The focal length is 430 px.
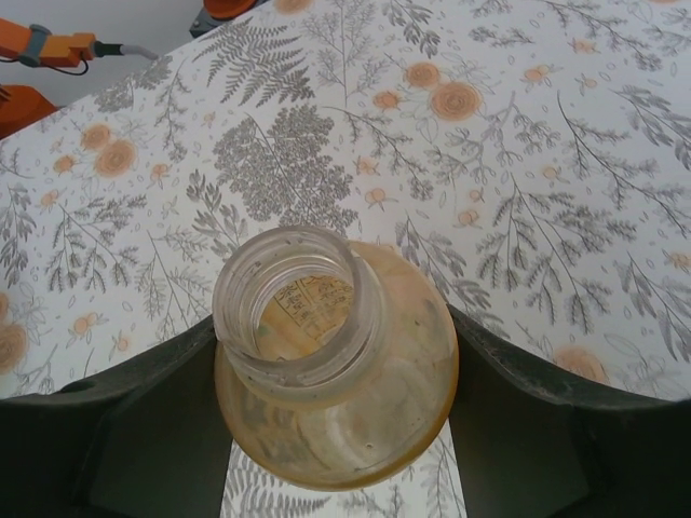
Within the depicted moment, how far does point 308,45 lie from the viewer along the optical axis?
403 mm

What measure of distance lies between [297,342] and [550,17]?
0.389 meters

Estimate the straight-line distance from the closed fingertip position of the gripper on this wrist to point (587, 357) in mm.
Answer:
180

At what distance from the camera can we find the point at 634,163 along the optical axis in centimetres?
29.3

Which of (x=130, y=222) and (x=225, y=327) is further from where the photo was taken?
(x=130, y=222)

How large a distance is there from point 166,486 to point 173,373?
0.068ft

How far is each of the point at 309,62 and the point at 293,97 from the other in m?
0.044

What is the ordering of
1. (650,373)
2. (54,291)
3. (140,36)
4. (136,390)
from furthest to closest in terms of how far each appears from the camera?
(140,36) > (54,291) > (650,373) > (136,390)

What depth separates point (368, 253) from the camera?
11.5 cm

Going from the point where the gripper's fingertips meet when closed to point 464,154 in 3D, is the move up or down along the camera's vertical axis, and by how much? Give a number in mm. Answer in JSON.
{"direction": "up", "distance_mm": 97}

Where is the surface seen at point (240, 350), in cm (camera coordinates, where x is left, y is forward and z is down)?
(2.5, 10.0, 2.2)

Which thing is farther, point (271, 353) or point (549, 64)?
point (549, 64)

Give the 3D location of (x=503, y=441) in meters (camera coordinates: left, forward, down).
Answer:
(-0.031, 0.084, 0.037)

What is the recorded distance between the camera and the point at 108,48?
471mm

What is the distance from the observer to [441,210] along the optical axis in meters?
0.306

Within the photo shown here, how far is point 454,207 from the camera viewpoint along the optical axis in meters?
0.305

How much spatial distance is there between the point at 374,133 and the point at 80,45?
35.5cm

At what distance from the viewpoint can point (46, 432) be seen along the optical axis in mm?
49

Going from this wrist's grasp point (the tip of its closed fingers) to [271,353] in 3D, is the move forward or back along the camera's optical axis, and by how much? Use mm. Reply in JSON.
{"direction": "back", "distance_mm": 43}

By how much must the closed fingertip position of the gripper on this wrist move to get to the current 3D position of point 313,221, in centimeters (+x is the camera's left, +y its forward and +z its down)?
(2.4, 17.3, -4.6)

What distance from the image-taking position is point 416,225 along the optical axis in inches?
12.01

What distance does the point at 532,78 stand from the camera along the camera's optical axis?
0.339 meters

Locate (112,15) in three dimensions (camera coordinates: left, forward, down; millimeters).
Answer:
(250, 448, -258)

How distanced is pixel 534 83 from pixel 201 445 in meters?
0.351

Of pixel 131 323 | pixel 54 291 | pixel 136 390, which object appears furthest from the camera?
pixel 54 291

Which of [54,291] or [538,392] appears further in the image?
[54,291]

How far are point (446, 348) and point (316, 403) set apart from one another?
0.036 metres
